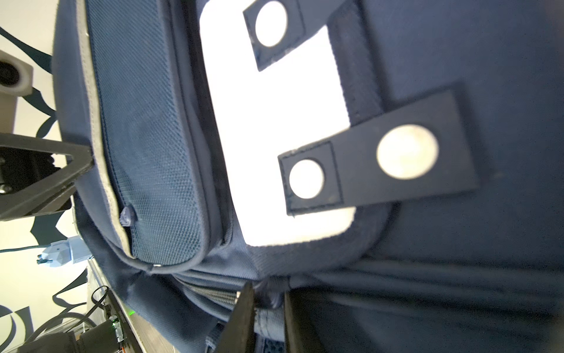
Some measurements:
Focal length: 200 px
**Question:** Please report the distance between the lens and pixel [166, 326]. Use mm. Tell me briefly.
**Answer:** About 148 millimetres.

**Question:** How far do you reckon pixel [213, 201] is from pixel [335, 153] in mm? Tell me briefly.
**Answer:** Roughly 65 millimetres.

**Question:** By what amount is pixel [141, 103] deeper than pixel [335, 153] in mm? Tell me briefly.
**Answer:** Something like 51 millimetres.

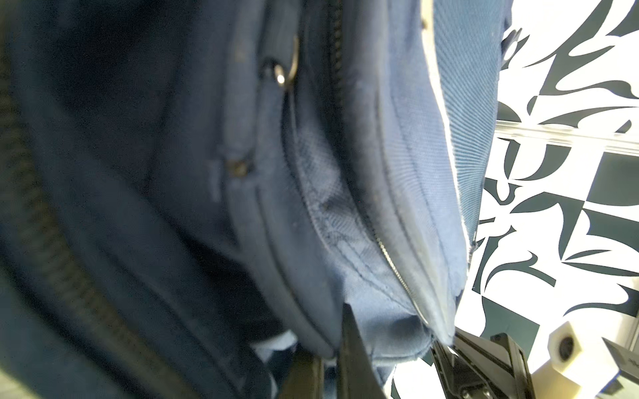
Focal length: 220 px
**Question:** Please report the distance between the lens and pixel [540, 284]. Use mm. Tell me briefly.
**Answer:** About 604 millimetres.

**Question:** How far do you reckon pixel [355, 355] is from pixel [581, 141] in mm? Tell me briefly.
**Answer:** Roughly 894 millimetres.

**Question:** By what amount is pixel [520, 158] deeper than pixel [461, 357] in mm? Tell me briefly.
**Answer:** Something like 467 millimetres.

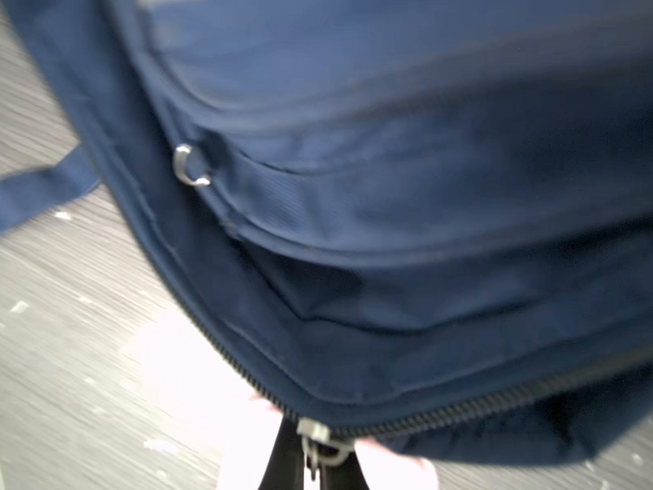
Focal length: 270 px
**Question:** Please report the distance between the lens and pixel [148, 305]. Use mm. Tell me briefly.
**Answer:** About 149 millimetres.

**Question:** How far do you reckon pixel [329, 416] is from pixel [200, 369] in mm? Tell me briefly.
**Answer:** Roughly 98 millimetres.

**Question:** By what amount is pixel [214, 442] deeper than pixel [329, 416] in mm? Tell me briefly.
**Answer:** Something like 66 millimetres.

